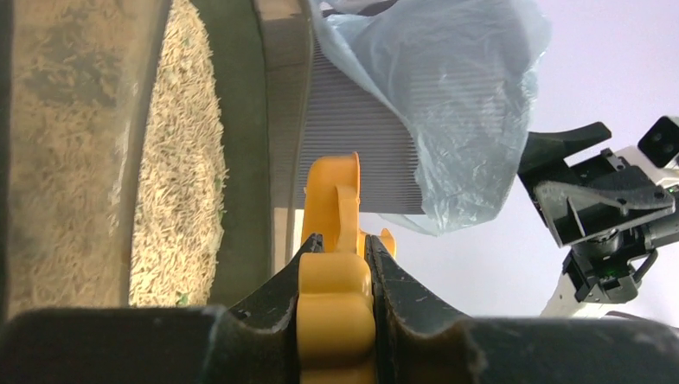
1. i need the depth for the point at [308, 76]
Use cm.
33 cm
2. The point at [282, 181] closer than 16 cm to the lens? (yes/no)
No
3. How far away does the point at [71, 118] sit from the point where this was shot in cm?
11 cm
